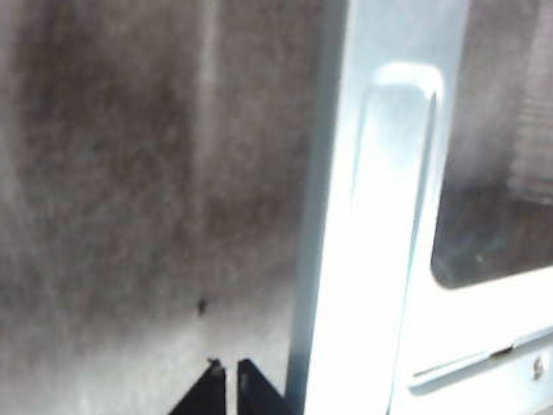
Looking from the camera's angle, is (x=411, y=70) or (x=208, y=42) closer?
(x=411, y=70)

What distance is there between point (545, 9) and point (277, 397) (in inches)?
6.53

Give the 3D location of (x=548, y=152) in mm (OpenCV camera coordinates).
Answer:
(97, -19, 223)

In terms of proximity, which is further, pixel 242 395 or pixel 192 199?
pixel 192 199

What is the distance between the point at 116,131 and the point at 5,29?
0.090 ft

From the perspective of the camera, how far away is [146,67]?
122 mm

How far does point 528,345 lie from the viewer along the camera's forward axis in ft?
0.53

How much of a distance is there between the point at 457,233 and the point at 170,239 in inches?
4.15

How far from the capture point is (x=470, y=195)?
20.0 cm

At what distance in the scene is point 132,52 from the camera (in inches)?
4.71

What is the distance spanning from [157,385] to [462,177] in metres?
0.12

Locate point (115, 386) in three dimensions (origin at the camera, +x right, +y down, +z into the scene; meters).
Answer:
(-0.037, 0.041, 0.132)

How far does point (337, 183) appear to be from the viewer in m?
0.10

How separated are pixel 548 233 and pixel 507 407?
3.90 inches

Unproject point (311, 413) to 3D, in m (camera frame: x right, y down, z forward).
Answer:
(0.006, 0.038, 0.110)

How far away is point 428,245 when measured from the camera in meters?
0.12

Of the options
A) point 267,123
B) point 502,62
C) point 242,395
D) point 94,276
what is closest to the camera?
point 242,395

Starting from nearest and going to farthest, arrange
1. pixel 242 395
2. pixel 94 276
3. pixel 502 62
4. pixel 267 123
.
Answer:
pixel 242 395 < pixel 94 276 < pixel 267 123 < pixel 502 62

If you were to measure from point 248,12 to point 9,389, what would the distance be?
95 mm

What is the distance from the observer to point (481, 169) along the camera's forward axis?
201 millimetres

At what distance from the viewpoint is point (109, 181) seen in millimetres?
122

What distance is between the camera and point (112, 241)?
12.5cm
